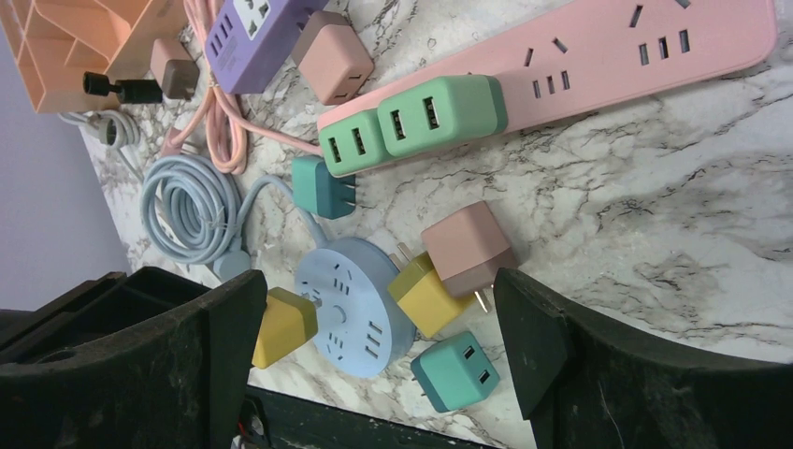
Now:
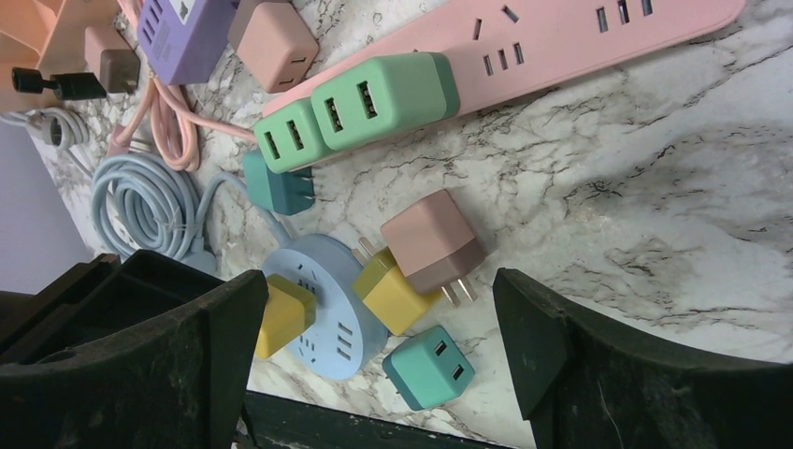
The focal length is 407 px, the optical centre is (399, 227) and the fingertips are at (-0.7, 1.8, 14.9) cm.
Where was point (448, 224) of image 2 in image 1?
[486, 233]
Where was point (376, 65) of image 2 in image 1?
[442, 83]
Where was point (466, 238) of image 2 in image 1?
[501, 247]
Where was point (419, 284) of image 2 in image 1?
[454, 288]
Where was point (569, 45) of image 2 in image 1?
[612, 75]
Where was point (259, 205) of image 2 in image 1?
[303, 207]
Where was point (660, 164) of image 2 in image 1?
[690, 185]
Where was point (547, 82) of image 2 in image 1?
[588, 107]
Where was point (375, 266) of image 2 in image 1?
[412, 269]
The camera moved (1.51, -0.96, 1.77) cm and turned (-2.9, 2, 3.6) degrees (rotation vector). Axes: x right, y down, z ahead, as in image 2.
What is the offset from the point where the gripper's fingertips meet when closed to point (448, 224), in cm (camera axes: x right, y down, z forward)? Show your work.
Match in image 1: (486, 233)
Lens distortion: small
Corrected for the turn = (486, 233) rotated by (2.9, -2, -3.6) degrees = (471, 207)
Shift in x = 471 − 448 = 23 px
Pixels from centre = 471 − 399 = 72 px
Depth = (focal length × move right − pixels from centre × move ahead) / shift = (407 × 1.51 − 72 × 1.77) / 23 = (614.57 − 127.44) / 23 = 487.13 / 23 = 21.2 cm
Right of the camera = (x − centre x) × depth / focal length = (448 − 399) × 21.2 / 407 = 2.6 cm
Down from the camera = (y − centre y) × depth / focal length = (224 − 227) × 21.2 / 407 = -0.2 cm
Offset = (right, down, depth) − fingertips = (2.6, -0.2, 21.2) − (-0.7, 1.8, 14.9) = (3.3, -2.0, 6.3) cm
Between the fingers? no
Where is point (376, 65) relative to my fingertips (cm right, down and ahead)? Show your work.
Match in image 1: (442, 83)
Lens distortion: small
Corrected for the turn = (442, 83) rotated by (2.9, -2, -3.6) degrees = (418, 58)
Shift in x = 418 − 376 = 42 px
Pixels from centre = 418 − 399 = 19 px
Depth = (focal length × move right − pixels from centre × move ahead) / shift = (407 × 1.51 − 19 × 1.77) / 42 = (614.57 − 33.63) / 42 = 580.94 / 42 = 13.8 cm
Right of the camera = (x − centre x) × depth / focal length = (376 − 399) × 13.8 / 407 = -0.8 cm
Down from the camera = (y − centre y) × depth / focal length = (65 − 227) × 13.8 / 407 = -5.5 cm
Offset = (right, down, depth) − fingertips = (-0.8, -5.5, 13.8) − (-0.7, 1.8, 14.9) = (-0.1, -7.3, -1.1) cm
Between the fingers? no
